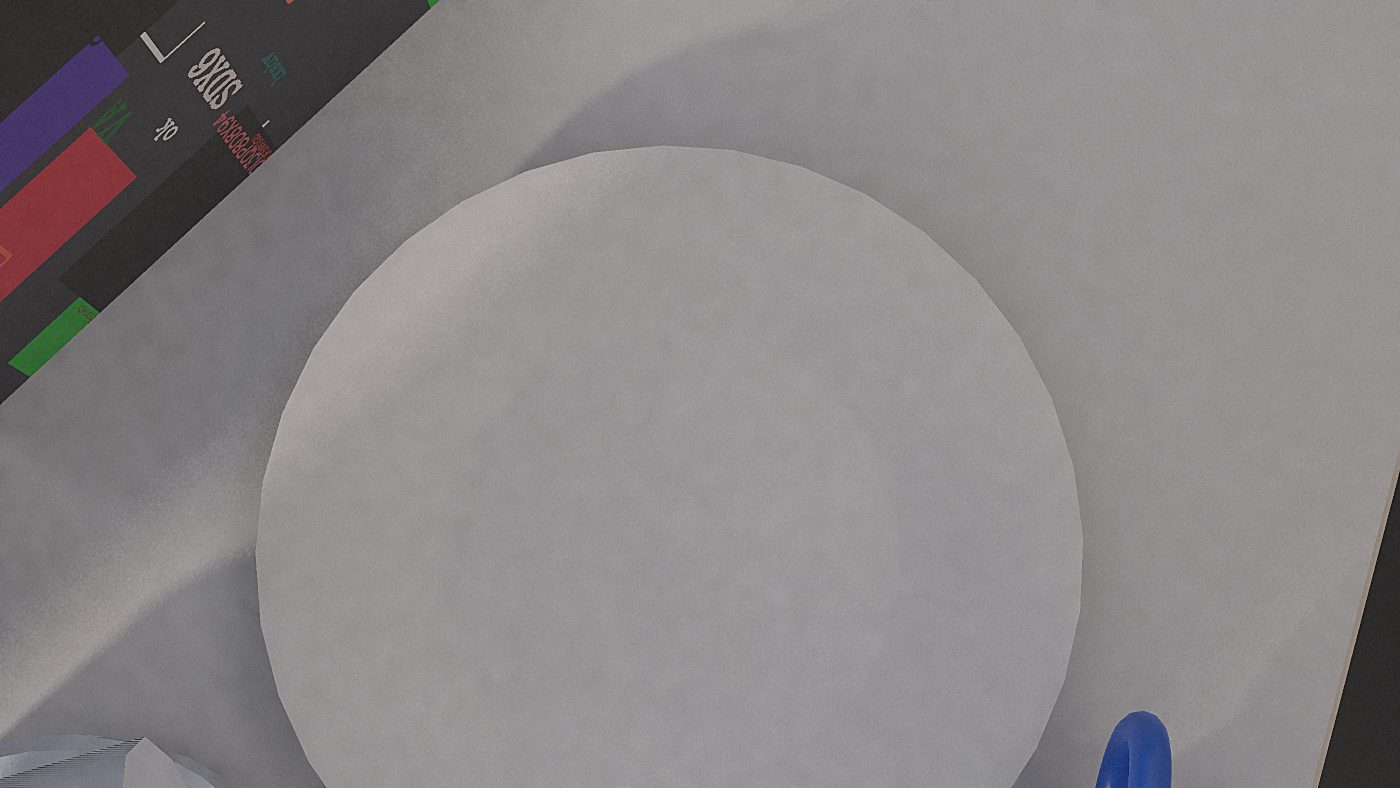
how far away is the plate at (669, 498) from the camera in this shot
A: 62 cm B: 34 cm
Answer:
A
how far away is pixel (525, 618) from the camera in this shot
A: 125 cm B: 61 cm
Answer:
B
how far away is pixel (517, 562) from the camera in this shot
A: 37 cm B: 23 cm C: 61 cm
Answer:
C
how far away is pixel (1123, 541) from the camera in this shot
A: 37 cm B: 62 cm C: 104 cm D: 22 cm
Answer:
B
how far away is pixel (1079, 186) from the camera in this shot
A: 95 cm B: 143 cm C: 63 cm D: 214 cm
Answer:
C
how far away is pixel (199, 572) from the camera in this shot
A: 175 cm B: 37 cm C: 62 cm D: 104 cm
Answer:
C
Range to pixel (470, 648)?
A: 61 cm B: 42 cm
Answer:
A
Range to pixel (1332, 211)?
A: 29 cm B: 63 cm C: 13 cm D: 6 cm
Answer:
B
